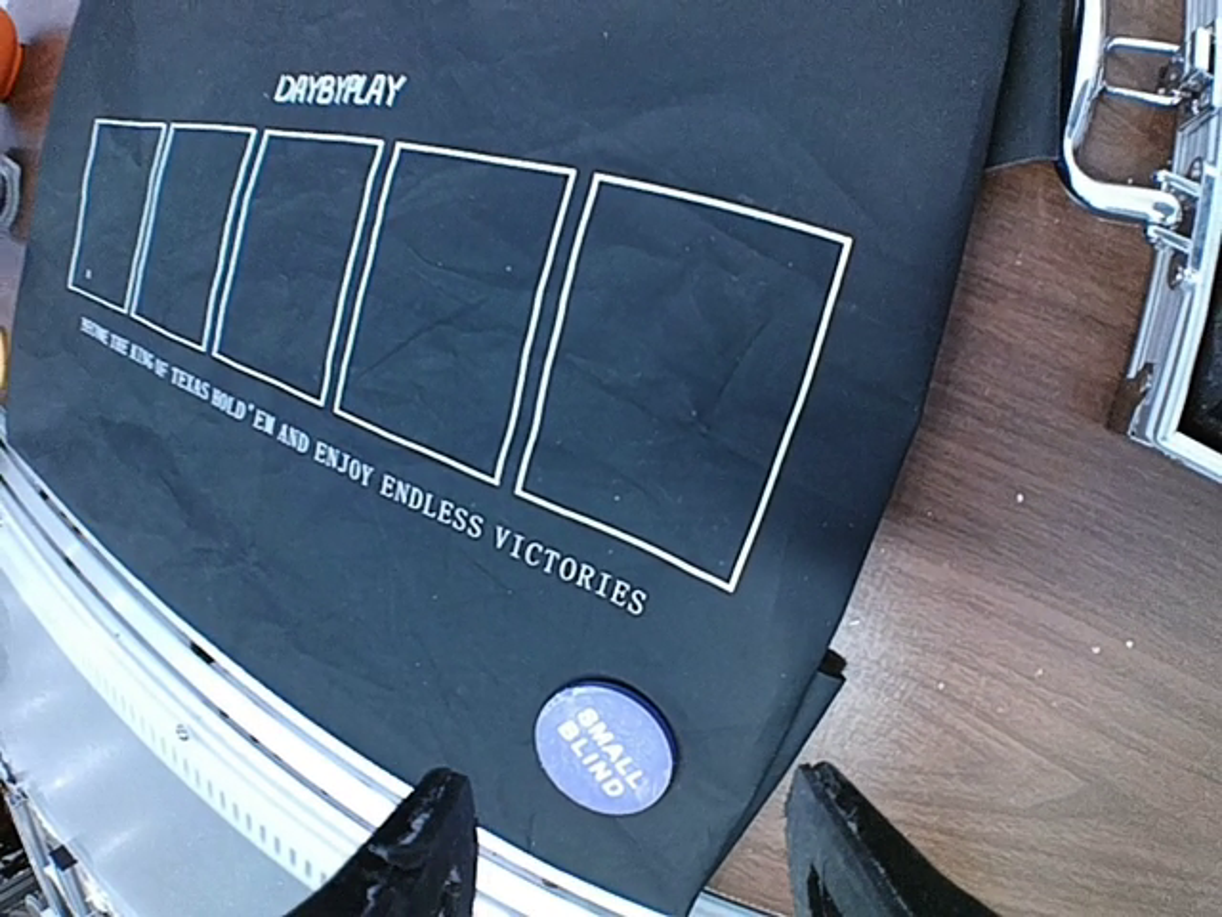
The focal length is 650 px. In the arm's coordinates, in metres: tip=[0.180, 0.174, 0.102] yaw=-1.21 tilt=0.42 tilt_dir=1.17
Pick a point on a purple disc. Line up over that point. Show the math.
Purple disc: pixel (604, 746)
Where the gripper would land: (724, 618)
Gap right in the picture: about -0.036 m
Gap up in the picture: about -0.047 m
Picture right, in the arm's axes = (cos(yaw), sin(yaw)) = (cos(-1.21), sin(-1.21)) = (0.353, -0.936)
Picture up, in the arm's axes = (-sin(yaw), cos(yaw)) = (0.936, 0.353)
Move = gap right * picture right + gap up * picture up = -0.036 * (0.353, -0.936) + (-0.047) * (0.936, 0.353) = (-0.057, 0.017) m
Goal = tip + move = (0.180, 0.174) + (-0.057, 0.017) = (0.123, 0.191) m
Distance to move = sqrt((-0.057)^2 + 0.017^2) = 0.059 m
Lined up before moving (within 0.02 m)? 0.059 >= 0.02, so no
